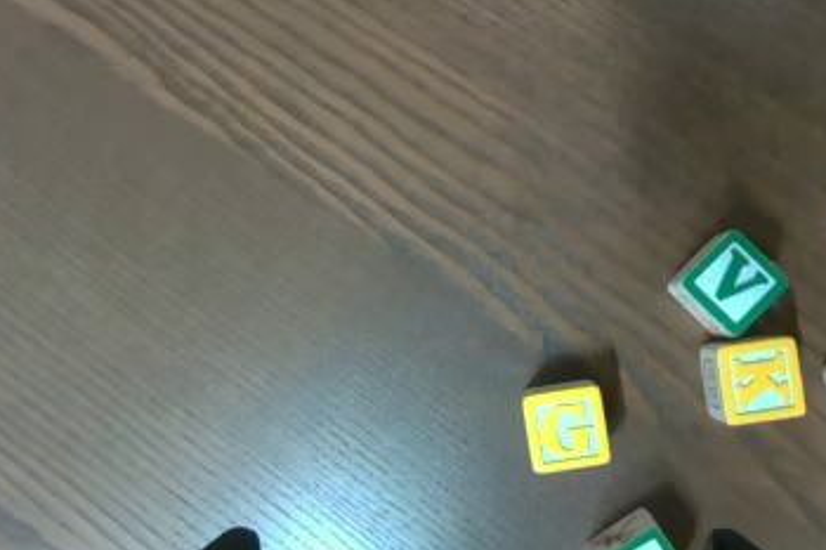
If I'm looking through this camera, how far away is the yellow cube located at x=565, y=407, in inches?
11.5 inches

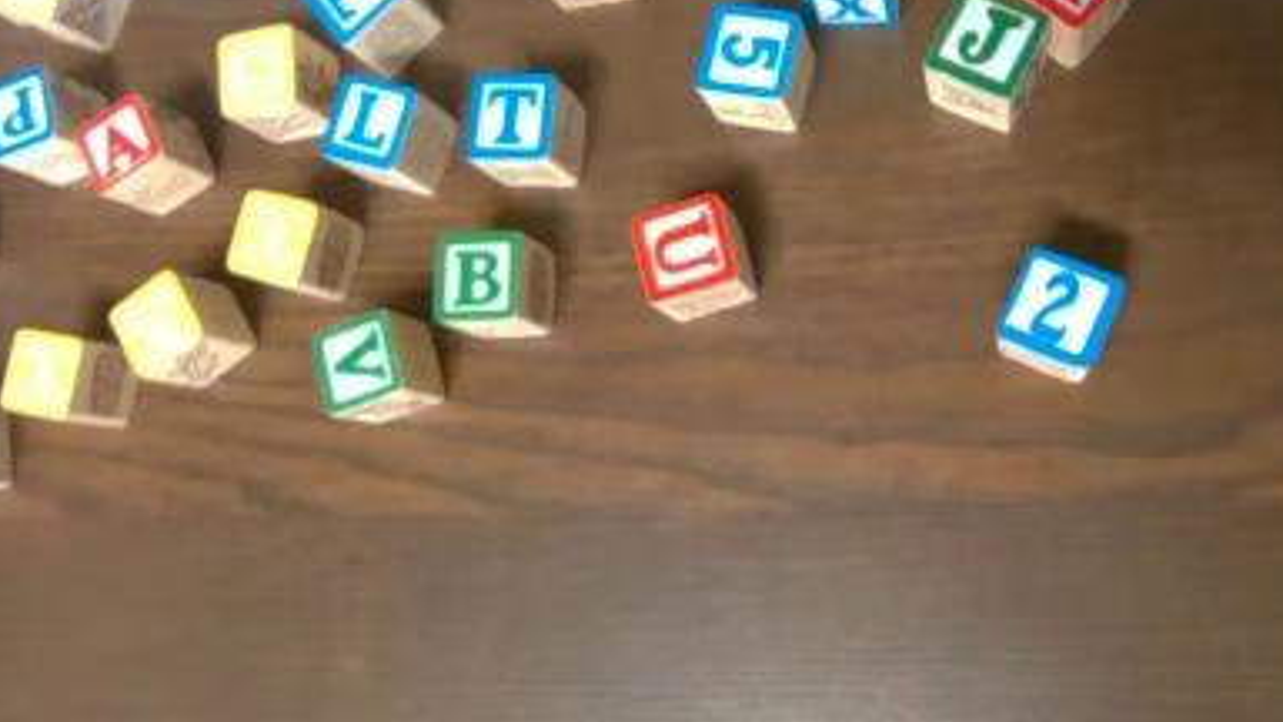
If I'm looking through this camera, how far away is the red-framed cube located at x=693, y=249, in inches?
13.6 inches

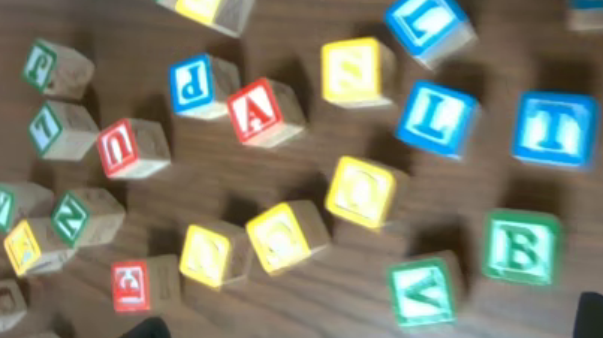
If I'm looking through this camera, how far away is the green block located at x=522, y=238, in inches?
8.5 inches

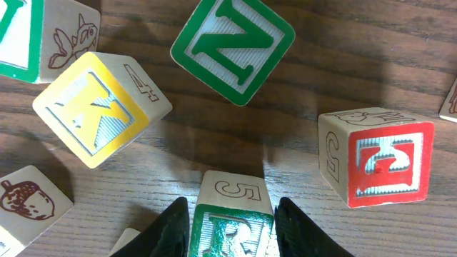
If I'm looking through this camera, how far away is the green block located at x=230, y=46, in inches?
2.8 inches

